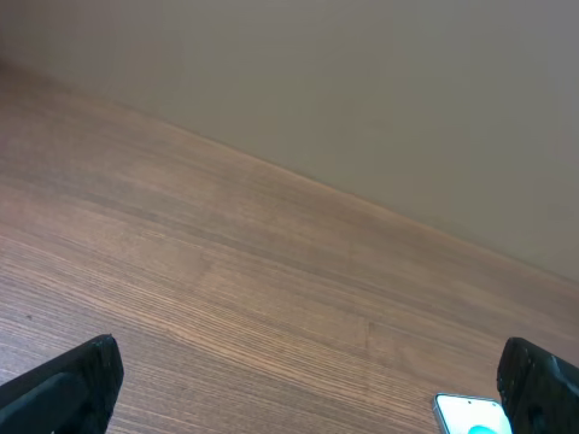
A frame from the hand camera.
Only counting the approach direction, the phone at column 469, row 415 is forward of the fingertip plane by fifteen centimetres.
Getting the TCP in line with the phone at column 469, row 415 takes thirteen centimetres right and twenty-two centimetres down.
